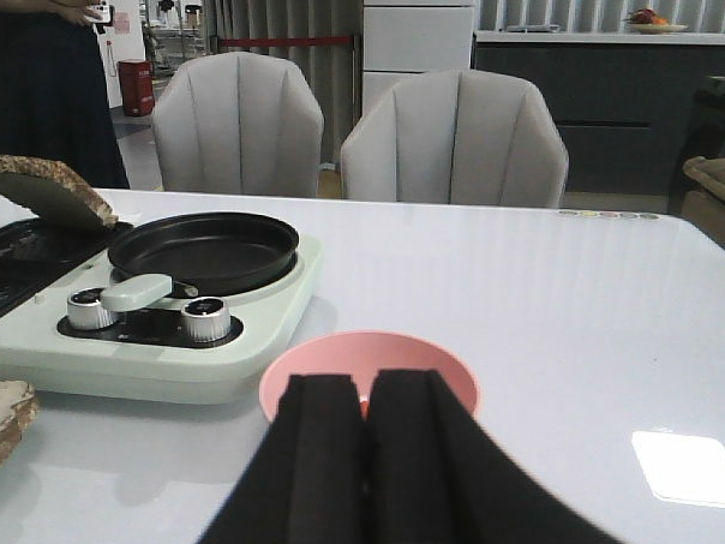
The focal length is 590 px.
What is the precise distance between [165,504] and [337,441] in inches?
11.96

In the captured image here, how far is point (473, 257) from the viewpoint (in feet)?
2.33

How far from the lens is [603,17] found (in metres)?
3.47

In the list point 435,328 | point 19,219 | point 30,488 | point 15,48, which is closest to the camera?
point 30,488

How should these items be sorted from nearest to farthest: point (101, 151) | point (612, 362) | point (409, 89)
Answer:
point (612, 362), point (409, 89), point (101, 151)

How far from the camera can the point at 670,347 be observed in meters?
0.52

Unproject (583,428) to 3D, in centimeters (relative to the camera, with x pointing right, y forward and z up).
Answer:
(15.4, 42.0, -10.8)

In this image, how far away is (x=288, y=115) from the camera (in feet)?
5.62

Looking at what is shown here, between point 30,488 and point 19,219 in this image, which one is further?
point 19,219

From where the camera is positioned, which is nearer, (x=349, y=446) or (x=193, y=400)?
(x=349, y=446)

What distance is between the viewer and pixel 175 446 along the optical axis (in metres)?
0.40

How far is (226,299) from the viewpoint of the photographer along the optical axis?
0.46 meters

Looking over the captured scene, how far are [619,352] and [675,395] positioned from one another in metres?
0.06

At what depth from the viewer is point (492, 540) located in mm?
66

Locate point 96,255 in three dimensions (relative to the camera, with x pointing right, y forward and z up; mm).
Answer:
(-244, 541, 16)

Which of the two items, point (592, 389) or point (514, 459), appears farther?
point (592, 389)

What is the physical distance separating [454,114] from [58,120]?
1.55 m

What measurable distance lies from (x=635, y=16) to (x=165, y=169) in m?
2.66

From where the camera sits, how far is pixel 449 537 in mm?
75

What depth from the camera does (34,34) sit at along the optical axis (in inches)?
79.04

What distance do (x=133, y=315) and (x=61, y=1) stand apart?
78.83 inches

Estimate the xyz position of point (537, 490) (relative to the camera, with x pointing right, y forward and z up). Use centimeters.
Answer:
(2.2, 7.5, -2.7)

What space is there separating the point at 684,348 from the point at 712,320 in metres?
0.08
